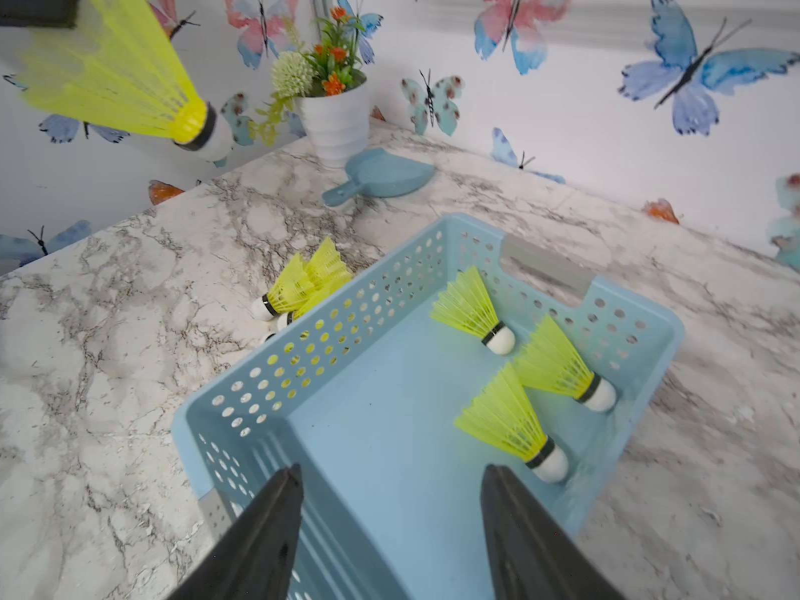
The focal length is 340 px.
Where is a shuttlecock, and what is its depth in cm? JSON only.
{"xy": [498, 417], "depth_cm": 23.8}
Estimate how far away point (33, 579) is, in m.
0.241
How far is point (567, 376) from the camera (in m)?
0.267
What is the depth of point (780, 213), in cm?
35.0
